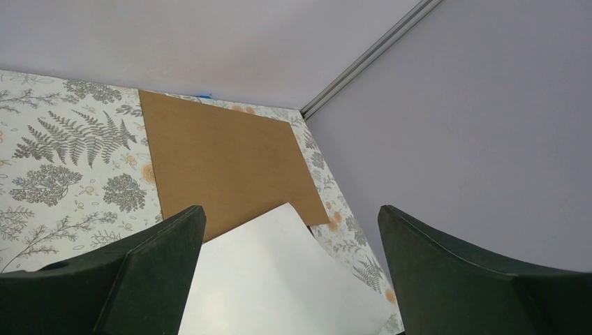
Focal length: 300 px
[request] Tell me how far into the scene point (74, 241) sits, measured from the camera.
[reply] 37.0 cm.
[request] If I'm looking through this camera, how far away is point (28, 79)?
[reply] 43.1 cm.
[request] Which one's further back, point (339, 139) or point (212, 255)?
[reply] Point (339, 139).
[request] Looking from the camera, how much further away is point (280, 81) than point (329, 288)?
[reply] 15.0 cm.
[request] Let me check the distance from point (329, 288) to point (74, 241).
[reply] 45.0 cm.
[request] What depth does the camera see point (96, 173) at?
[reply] 42.9 cm.
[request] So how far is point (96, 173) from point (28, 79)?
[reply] 16.9 cm.
